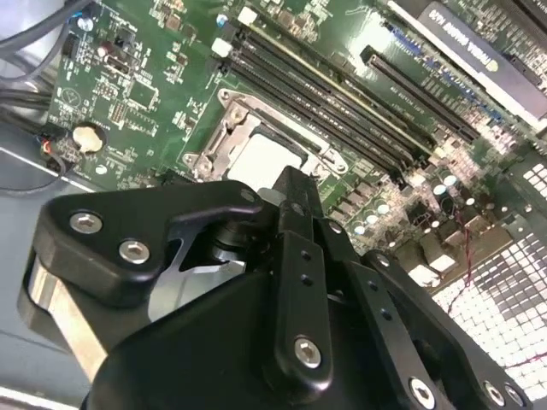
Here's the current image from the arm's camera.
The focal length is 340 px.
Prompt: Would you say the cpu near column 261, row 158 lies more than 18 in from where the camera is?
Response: No

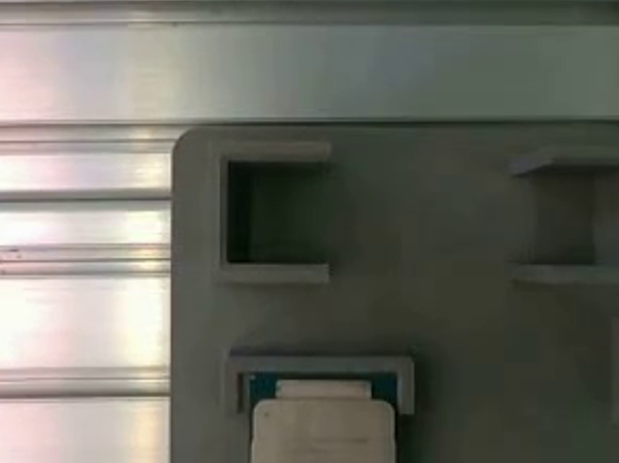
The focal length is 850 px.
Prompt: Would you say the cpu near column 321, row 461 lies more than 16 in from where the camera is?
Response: No

